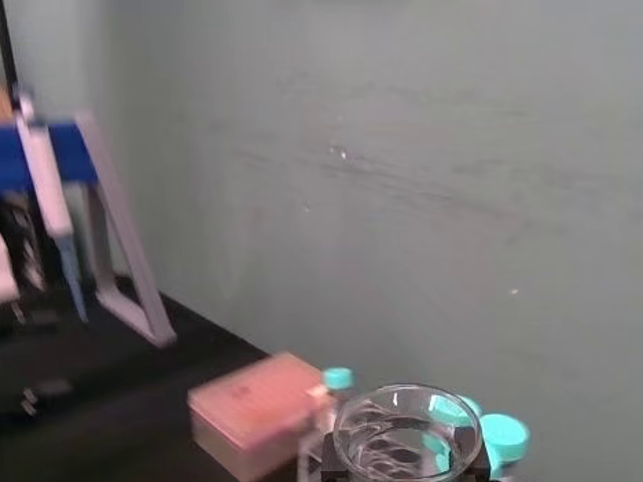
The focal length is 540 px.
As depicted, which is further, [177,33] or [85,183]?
[177,33]

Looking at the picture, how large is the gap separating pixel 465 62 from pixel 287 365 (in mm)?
444

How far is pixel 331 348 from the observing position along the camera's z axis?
1.013 metres

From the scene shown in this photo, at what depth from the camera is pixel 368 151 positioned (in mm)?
841

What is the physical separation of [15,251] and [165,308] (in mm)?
1223

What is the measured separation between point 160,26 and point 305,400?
3.117 ft

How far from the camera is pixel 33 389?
0.596m

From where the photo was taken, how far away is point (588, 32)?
58.1 cm

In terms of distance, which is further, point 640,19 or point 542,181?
point 542,181

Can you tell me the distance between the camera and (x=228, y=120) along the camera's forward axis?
107.4cm

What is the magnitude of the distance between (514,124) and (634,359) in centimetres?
32.2

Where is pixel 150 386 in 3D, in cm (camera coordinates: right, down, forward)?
(-18.6, 16.0, 60.2)

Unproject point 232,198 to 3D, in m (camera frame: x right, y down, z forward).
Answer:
(-0.179, -0.086, 1.125)

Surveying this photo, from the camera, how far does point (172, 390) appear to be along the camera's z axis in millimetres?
597

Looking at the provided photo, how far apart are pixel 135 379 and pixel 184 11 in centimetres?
77.2

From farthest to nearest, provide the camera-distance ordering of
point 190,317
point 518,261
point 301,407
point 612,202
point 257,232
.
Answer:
point 257,232 → point 190,317 → point 518,261 → point 612,202 → point 301,407

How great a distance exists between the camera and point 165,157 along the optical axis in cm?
127.6

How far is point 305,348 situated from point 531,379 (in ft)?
1.546

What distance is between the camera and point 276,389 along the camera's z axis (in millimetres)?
510

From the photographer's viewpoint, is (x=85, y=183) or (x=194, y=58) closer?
(x=85, y=183)

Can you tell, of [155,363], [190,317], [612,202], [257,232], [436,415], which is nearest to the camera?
[436,415]

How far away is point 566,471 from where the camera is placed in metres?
0.716

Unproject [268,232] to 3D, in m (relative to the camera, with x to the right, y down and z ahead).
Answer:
(-0.101, -0.015, 1.066)
